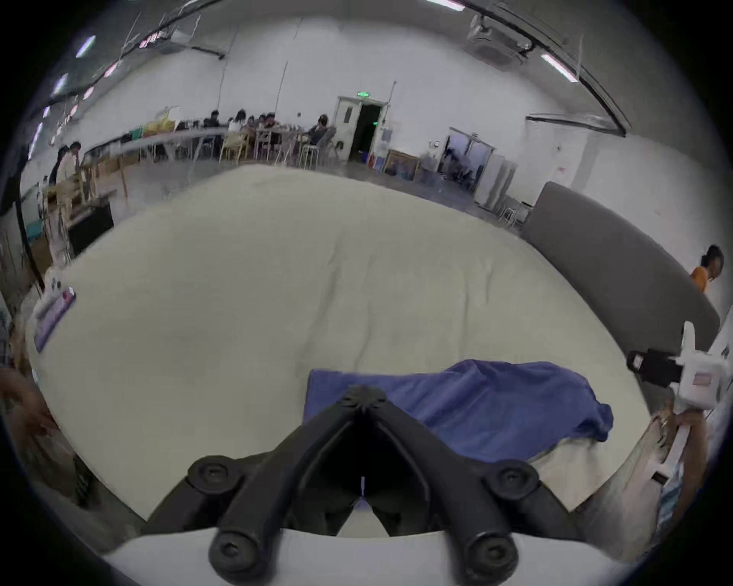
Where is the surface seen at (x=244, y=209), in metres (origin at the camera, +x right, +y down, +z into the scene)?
(-0.388, -0.272, 0.590)

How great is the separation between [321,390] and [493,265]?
2.365ft

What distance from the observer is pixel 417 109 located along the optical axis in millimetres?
5017

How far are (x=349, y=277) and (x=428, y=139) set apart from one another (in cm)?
741.3

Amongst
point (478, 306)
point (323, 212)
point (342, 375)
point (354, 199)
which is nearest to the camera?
point (342, 375)

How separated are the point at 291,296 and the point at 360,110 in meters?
7.541

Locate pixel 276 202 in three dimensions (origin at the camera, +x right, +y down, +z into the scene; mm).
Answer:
(-313, -319, 673)

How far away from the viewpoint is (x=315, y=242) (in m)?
0.513

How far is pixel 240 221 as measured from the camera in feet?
1.708

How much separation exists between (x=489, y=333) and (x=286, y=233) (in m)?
0.529

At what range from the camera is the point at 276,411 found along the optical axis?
21.2cm

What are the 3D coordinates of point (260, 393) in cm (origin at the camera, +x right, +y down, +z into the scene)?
(-12.7, 11.9, 22.2)

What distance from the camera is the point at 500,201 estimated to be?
5.678 meters

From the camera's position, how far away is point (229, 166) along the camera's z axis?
11.324 feet

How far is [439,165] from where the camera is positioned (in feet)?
20.540

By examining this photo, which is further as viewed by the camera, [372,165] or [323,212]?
[372,165]

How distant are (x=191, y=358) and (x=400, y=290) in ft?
1.270

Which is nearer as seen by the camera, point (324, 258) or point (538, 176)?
point (324, 258)

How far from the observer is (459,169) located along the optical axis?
6497 millimetres

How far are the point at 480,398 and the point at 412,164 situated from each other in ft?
22.677

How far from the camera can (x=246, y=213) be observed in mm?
565

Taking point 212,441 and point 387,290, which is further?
point 387,290

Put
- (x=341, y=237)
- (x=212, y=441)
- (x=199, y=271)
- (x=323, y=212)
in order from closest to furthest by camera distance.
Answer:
(x=212, y=441) → (x=199, y=271) → (x=341, y=237) → (x=323, y=212)
